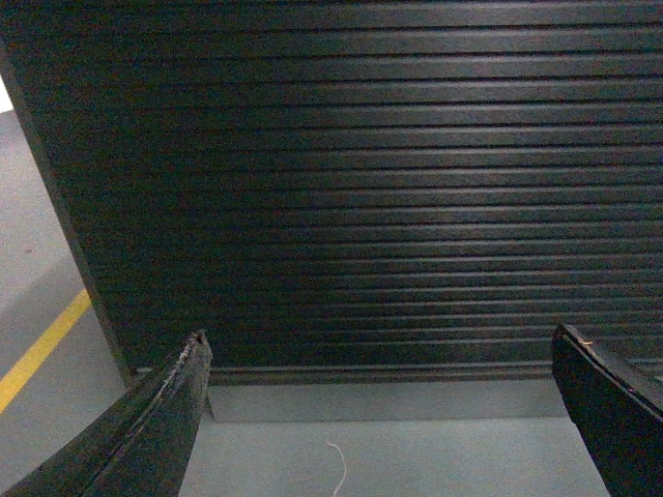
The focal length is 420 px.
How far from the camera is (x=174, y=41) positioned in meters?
0.390

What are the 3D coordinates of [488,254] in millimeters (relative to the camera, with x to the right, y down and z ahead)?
(179, -4, 511)

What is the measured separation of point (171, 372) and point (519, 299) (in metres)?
0.533

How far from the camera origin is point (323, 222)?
0.487m

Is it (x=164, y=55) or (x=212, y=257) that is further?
(x=212, y=257)

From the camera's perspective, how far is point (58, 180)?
463 mm

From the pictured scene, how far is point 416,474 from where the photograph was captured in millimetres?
641

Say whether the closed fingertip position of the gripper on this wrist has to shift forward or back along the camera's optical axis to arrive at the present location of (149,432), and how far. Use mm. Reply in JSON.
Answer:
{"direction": "back", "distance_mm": 26}

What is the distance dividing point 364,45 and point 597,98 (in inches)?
9.43

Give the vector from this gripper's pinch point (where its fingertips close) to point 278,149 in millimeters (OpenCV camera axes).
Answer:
(-76, -137, 342)

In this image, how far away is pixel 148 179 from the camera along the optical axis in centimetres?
46.0

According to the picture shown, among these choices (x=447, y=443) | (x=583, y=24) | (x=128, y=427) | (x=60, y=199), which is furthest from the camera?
(x=447, y=443)

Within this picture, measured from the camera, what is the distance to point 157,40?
38.9 cm

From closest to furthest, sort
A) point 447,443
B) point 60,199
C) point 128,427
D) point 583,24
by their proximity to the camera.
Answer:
point 128,427 < point 583,24 < point 60,199 < point 447,443

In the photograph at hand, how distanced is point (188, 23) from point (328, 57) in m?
0.133

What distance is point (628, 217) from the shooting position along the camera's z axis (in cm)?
48.3

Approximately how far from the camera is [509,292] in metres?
0.538

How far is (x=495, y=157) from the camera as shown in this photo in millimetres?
450

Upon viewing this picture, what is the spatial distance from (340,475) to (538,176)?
516 mm

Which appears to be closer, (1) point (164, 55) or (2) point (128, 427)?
(2) point (128, 427)

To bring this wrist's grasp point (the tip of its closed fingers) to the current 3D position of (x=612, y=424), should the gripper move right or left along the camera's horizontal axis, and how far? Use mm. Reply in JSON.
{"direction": "right", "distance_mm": 43}

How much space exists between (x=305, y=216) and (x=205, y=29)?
0.210 m

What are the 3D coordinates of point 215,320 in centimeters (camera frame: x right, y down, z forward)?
(-16.8, 8.5, 55.7)

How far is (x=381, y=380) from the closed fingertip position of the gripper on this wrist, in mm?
548

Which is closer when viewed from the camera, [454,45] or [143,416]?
[143,416]

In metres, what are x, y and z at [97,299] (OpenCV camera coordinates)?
(-0.325, 0.057, 0.553)

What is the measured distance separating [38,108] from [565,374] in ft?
1.697
